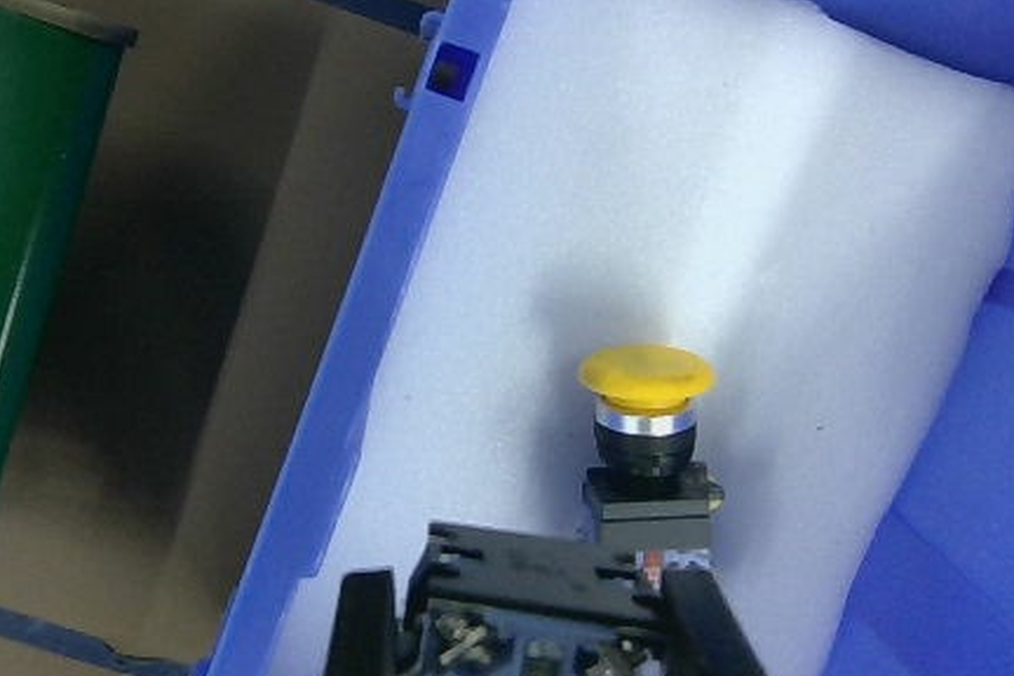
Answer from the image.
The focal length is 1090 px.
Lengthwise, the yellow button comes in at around 38 mm.
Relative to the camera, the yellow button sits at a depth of 309 mm.
